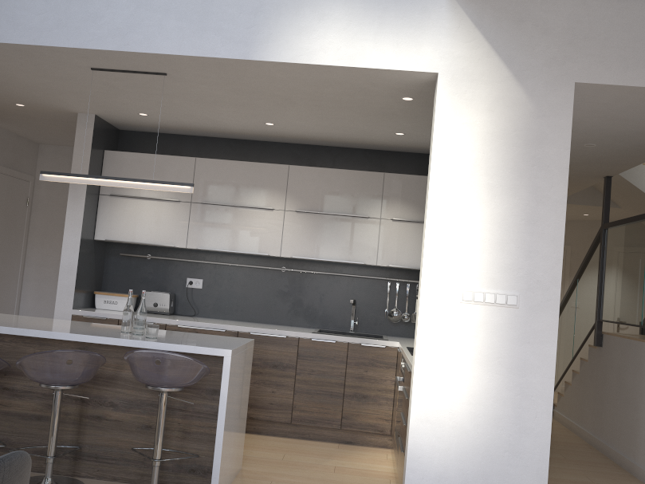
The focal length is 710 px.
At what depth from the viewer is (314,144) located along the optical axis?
640 cm

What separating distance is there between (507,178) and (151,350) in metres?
2.14

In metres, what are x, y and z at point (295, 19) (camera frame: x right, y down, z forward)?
(-0.16, -1.28, 4.03)

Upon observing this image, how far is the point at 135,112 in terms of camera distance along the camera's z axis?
5.70m

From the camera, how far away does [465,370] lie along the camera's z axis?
386cm

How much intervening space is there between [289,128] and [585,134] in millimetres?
2284

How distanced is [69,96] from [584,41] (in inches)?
144

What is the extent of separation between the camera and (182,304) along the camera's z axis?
6.40 metres

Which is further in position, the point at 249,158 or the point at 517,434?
the point at 249,158

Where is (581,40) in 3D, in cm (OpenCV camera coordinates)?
(144, -112, 393)

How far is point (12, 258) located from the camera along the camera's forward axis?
7462mm

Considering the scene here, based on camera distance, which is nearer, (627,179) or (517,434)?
(517,434)

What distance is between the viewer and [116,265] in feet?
21.2

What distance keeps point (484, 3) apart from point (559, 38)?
0.46 meters

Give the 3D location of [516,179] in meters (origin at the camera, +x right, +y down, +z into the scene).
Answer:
(1.07, -0.35, 3.90)

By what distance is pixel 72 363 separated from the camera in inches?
165

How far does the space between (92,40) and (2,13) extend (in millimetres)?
575

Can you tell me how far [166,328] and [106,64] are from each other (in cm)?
230

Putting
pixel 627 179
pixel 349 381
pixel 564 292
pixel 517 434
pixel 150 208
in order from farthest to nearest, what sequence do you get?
pixel 564 292, pixel 627 179, pixel 150 208, pixel 349 381, pixel 517 434

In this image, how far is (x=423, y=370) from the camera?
3870mm

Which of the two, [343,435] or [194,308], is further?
[194,308]

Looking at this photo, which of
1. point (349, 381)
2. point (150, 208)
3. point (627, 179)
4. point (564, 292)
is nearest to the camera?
point (349, 381)

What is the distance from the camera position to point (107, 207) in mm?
6168
